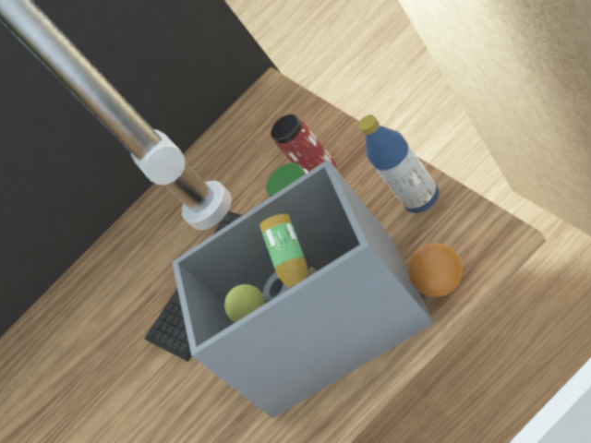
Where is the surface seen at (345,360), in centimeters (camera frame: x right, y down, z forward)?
(7.7, 21.3, 131.9)

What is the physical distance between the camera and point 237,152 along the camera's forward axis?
1825 mm

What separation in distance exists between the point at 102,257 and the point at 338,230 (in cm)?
67.6

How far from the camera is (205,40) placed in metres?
1.835

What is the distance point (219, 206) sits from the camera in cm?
170.4

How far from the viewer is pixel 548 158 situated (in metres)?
2.136

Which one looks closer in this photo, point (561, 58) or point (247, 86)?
point (561, 58)

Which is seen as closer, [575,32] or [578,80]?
[575,32]

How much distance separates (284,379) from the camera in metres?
1.313

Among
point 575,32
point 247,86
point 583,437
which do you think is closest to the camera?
point 583,437

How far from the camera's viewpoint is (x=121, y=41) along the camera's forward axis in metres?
1.739

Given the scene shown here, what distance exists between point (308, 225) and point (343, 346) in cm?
20.7

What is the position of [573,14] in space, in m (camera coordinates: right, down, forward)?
(0.477, -0.355, 1.488)

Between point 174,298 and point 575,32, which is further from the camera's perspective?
point 174,298

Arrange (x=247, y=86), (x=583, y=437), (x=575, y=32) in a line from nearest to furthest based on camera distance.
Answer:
(x=583, y=437) → (x=575, y=32) → (x=247, y=86)

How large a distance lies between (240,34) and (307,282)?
854mm

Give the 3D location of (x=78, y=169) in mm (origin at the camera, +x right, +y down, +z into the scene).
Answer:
(-461, -111, 1815)

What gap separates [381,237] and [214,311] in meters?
0.294

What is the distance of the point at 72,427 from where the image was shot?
160.3cm

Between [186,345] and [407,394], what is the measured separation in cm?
100.9

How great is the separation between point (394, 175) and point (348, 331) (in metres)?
0.274

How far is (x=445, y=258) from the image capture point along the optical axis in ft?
4.224

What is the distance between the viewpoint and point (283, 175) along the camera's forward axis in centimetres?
145.6
